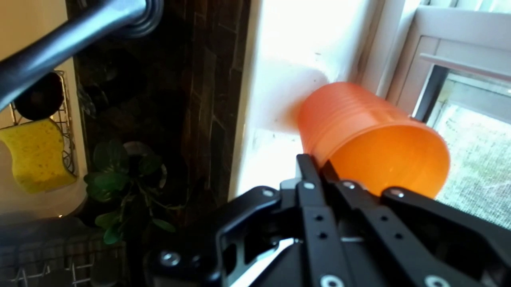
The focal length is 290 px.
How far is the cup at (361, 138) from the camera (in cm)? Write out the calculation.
True size: about 10.7 cm
Edge pixels: (299, 103), (443, 184)
Size in the image = sqrt((443 - 299)^2 + (184 - 103)^2) = 165 px
Distance from the camera = focal length * true size / size in the image = 290 * 10.7 / 165 = 18.8 cm
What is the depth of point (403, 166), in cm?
18.6
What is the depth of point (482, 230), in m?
0.097
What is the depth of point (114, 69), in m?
0.335
